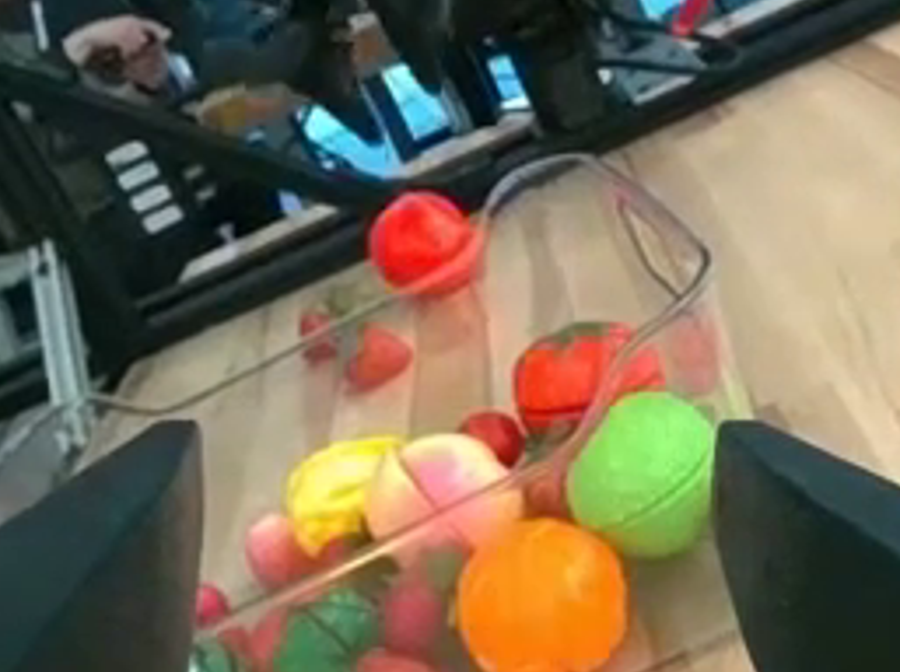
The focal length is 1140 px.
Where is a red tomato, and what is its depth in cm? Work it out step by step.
Pixel: (421, 232)
Endpoints: (369, 243), (478, 243)
Apparent size = 478 − 369 = 109 px
Actual size ≈ 6.4 cm
Distance = focal length × actual size / apparent size = 1140 × 6.4 / 109 = 66.9 cm
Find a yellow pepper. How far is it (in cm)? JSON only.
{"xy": [327, 488], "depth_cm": 37.7}
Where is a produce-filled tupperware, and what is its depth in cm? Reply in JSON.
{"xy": [474, 610], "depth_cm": 30.7}
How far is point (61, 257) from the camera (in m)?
0.785
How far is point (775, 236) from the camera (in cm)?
53.2
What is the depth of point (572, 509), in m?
0.306
